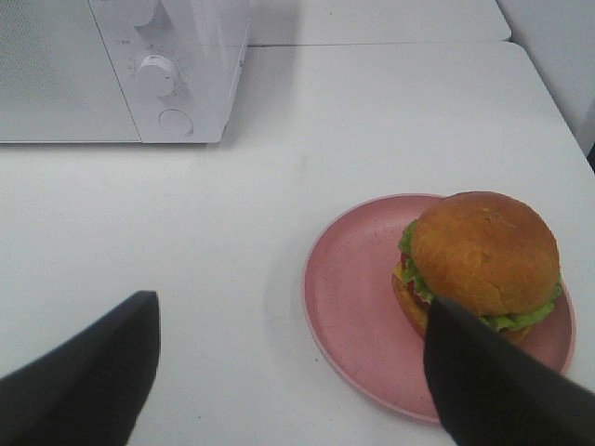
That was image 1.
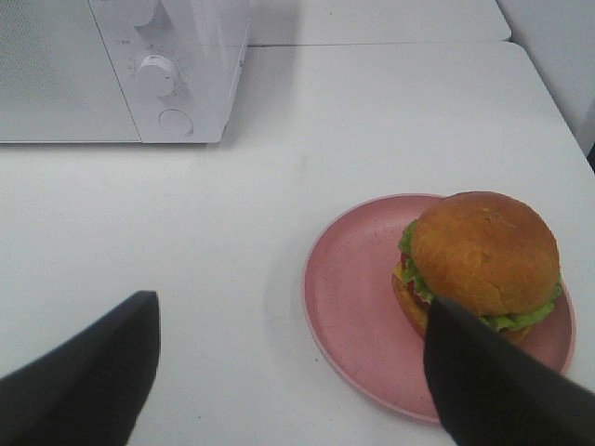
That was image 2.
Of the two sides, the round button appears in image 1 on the left.
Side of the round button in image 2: left.
